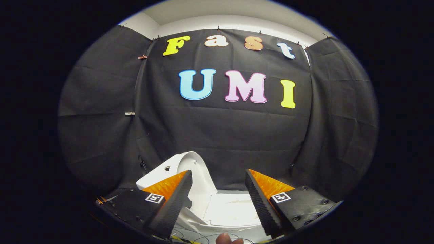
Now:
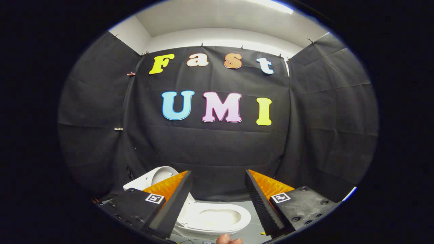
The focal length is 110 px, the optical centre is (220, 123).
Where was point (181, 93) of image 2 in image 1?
[201, 71]
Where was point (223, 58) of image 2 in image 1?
[243, 40]
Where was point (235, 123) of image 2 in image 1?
[259, 104]
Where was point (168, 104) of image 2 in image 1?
[186, 83]
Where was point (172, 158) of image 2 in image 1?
[191, 142]
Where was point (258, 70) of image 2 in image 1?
[280, 53]
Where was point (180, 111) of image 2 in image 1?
[200, 90]
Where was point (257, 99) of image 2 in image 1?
[281, 81]
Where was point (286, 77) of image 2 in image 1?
[306, 63]
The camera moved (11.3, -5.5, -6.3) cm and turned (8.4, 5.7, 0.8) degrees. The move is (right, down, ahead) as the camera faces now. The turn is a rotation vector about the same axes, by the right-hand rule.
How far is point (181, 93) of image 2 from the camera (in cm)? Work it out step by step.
Match in image 1: (201, 71)
Lens distortion: too large to triangulate
Depth by eye ≈ 98.2 cm
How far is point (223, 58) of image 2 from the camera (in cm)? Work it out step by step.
Match in image 1: (243, 40)
Lens distortion: too large to triangulate
Depth by eye ≈ 102.6 cm
